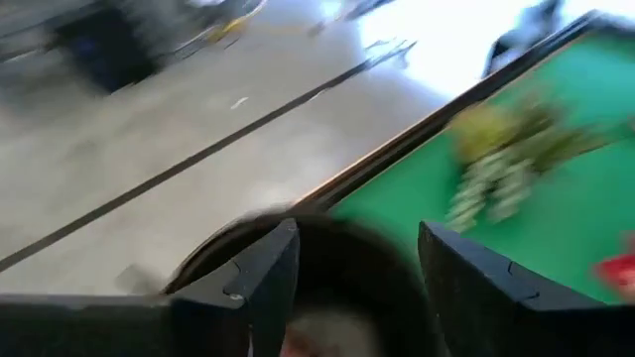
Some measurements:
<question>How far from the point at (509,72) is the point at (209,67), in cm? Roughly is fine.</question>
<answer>232</answer>
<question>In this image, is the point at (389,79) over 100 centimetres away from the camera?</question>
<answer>yes</answer>
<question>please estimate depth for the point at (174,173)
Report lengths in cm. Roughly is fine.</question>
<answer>170</answer>
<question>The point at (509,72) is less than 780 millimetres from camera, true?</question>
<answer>yes</answer>
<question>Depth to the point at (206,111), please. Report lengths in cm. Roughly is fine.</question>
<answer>203</answer>
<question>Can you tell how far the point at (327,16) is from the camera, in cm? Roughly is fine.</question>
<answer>275</answer>
